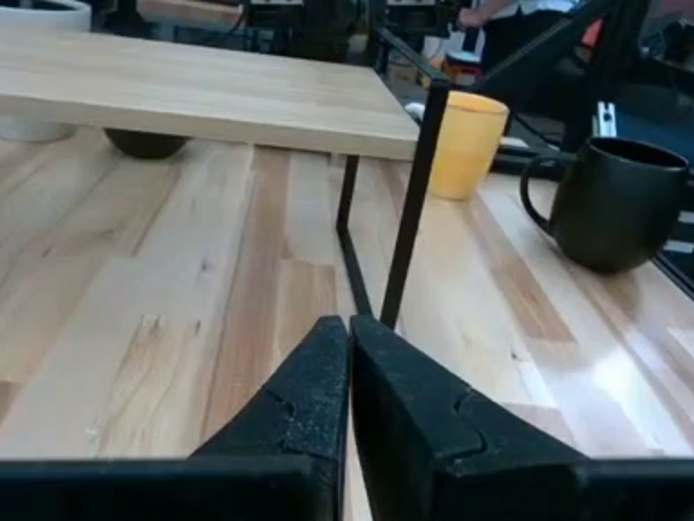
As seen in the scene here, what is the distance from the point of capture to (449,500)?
59mm

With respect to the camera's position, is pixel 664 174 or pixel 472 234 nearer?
pixel 664 174

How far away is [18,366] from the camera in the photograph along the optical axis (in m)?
0.318

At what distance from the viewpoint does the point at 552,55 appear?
74.7 cm

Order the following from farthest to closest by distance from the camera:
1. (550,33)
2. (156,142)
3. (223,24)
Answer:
1. (223,24)
2. (550,33)
3. (156,142)

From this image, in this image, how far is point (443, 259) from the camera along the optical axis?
53.4 centimetres

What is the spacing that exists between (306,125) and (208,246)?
20.2 centimetres

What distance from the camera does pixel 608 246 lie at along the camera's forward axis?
0.550 meters

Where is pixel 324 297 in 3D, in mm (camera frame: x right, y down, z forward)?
(-18, 27, 440)

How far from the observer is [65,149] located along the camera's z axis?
0.597 meters

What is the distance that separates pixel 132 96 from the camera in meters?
0.305

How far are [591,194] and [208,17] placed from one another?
196.2 cm

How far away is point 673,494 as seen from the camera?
38mm

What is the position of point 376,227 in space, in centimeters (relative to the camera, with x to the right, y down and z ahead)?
(2.7, -3.2, 56.4)

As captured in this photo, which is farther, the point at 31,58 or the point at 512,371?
the point at 512,371

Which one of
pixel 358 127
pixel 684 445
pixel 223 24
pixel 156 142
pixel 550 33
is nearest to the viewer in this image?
pixel 358 127

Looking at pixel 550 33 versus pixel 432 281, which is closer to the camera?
pixel 432 281

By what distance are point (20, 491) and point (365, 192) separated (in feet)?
1.984

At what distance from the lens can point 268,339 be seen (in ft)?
1.264

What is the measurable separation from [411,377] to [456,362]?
33.5 centimetres

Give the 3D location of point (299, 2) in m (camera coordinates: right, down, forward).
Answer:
(-0.047, -0.247, 0.549)

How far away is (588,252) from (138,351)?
412 mm

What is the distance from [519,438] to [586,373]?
0.391 meters
